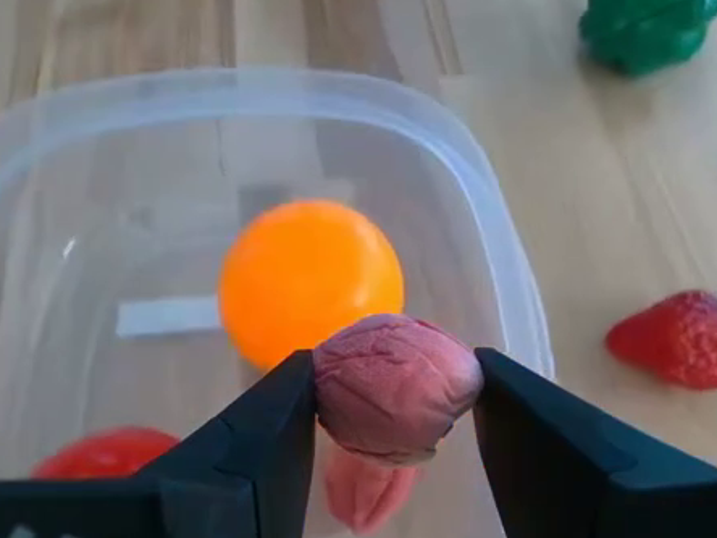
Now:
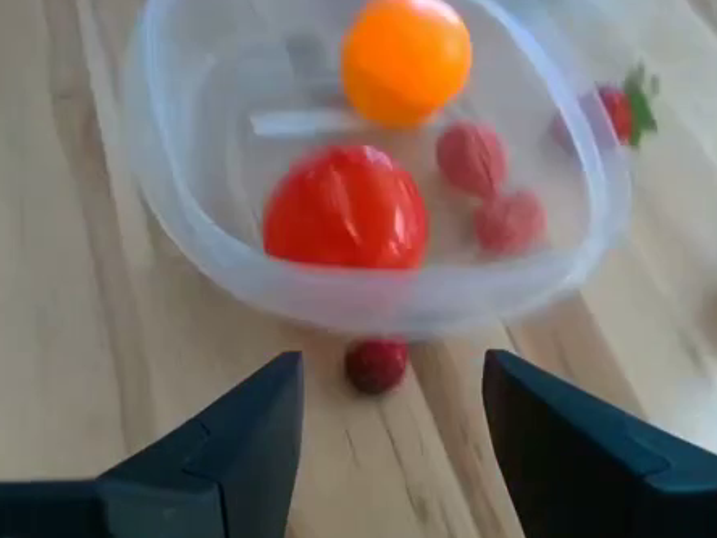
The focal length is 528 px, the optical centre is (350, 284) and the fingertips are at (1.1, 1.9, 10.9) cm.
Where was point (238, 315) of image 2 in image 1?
out of view
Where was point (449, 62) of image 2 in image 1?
[354, 311]
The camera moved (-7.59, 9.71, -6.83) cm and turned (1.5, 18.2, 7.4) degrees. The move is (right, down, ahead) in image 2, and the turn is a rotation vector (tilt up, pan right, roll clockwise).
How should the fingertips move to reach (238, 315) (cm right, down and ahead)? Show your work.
In image 1: out of view, so can't triangulate
Depth ≈ 18.8 cm
Right of the camera = (x − centre x) × depth ÷ focal length = (238 − 350) × 18.8 ÷ 528 = -4.0 cm
Down from the camera = (y − centre y) × depth ÷ focal length = (315 − 284) × 18.8 ÷ 528 = 1.1 cm
Offset = (right, down, depth) − fingertips = (-4.0, 1.1, 18.8) − (1.1, 1.9, 10.9) = (-5.1, -0.8, 7.9) cm
Would closing now pinch that exact spot? no
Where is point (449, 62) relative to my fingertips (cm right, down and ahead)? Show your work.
In image 1: (354, 311)
Lens distortion: small
Without the rotation = (354, 311) rotated by (-1.5, -18.2, -7.4) degrees = (186, 337)
Disparity in y = 337 − 62 = 275 px
Pixels from centre = 337 − 284 = 53 px
Depth = (focal length × move down − pixels from centre × move ahead) ÷ disparity = (528 × 9.71 − 53 × (-6.83)) ÷ 275 = (5126.88 − (-361.99)) ÷ 275 = 5488.87 ÷ 275 = 20.0 cm
Right of the camera = (x − centre x) × depth ÷ focal length = (449 − 350) × 20.0 ÷ 528 = 3.8 cm
Down from the camera = (y − centre y) × depth ÷ focal length = (62 − 284) × 20.0 ÷ 528 = -8.4 cm
Offset = (right, down, depth) − fingertips = (3.8, -8.4, 20.0) − (1.1, 1.9, 10.9) = (2.7, -10.3, 9.1) cm
Would closing now pinch that exact spot? no
